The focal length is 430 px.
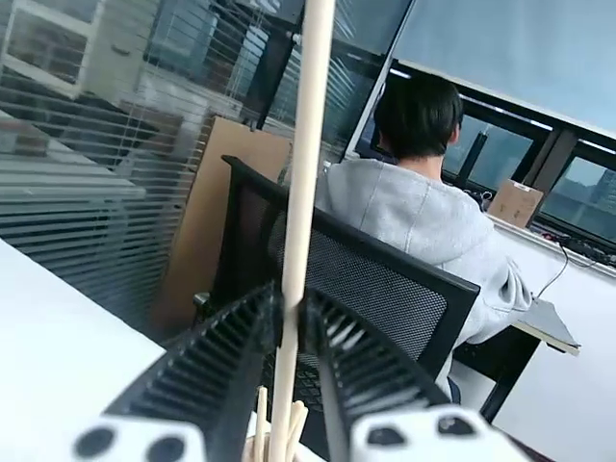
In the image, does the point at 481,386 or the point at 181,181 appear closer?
the point at 181,181

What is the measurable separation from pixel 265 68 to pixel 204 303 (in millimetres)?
732

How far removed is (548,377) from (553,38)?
144.7cm

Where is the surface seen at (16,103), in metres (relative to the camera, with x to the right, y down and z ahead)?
(-0.501, -0.215, 0.727)

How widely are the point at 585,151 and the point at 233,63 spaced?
1.62m

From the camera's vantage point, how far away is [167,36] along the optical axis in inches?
37.08

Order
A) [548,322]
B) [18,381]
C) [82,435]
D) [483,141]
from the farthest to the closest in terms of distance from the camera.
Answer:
[483,141]
[548,322]
[18,381]
[82,435]

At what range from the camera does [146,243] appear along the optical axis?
1149 mm

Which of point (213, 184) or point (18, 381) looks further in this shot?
point (213, 184)

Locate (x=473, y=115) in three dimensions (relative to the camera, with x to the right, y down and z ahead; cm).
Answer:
(72.4, -53.2, 200.7)

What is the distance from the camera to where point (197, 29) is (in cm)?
100.4

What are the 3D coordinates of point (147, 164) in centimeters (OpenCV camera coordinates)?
(-40.3, -16.2, 104.5)

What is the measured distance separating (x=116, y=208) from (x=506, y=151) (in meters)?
1.71

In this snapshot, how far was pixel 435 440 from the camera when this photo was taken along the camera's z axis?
0.07 m

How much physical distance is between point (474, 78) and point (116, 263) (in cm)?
167.5

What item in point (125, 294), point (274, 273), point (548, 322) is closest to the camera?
point (274, 273)

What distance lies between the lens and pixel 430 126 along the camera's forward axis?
0.88 metres

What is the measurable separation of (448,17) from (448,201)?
4.760ft

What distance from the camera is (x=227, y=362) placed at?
9.7 cm

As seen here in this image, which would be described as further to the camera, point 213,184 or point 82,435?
point 213,184

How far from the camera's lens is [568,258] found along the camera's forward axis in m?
1.81

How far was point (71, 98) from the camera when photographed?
0.82 metres

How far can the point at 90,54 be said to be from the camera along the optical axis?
2.655 feet
